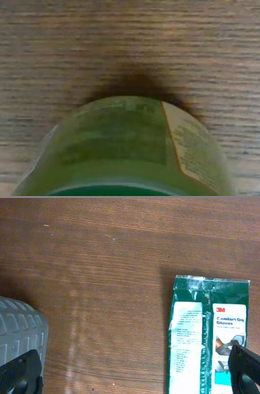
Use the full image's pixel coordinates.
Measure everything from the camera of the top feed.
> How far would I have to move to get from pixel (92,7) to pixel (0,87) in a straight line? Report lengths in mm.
I'd say 40 millimeters.
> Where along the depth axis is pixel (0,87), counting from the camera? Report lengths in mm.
Approximately 144 millimeters.
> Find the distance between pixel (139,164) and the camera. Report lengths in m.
Close to 0.096 meters.
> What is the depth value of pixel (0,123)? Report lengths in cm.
Roughly 14.8 centimeters.
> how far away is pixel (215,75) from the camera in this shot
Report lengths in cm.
Pixel (215,75) sits about 13.9 centimeters away.
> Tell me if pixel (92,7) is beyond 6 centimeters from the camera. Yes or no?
Yes
